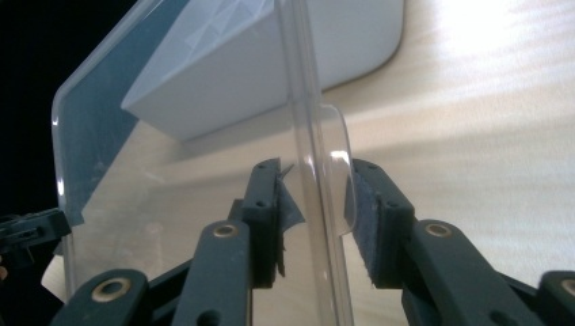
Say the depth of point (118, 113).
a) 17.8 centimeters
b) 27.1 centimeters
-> b
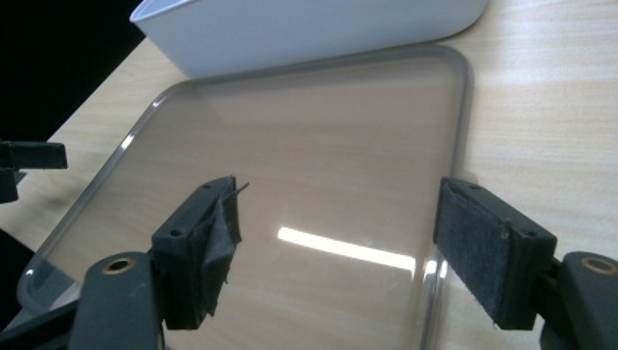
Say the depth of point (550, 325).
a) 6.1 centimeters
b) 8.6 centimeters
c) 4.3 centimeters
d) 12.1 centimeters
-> a
